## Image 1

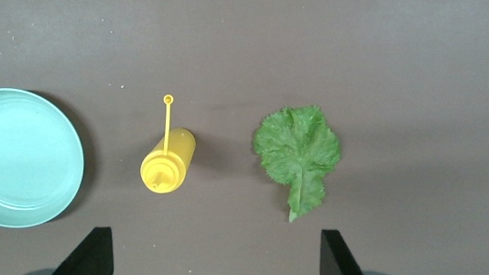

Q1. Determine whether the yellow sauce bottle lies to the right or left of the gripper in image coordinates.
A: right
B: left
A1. B

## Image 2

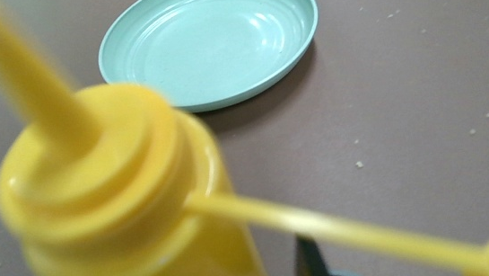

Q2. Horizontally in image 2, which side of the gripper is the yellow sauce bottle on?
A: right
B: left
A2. B

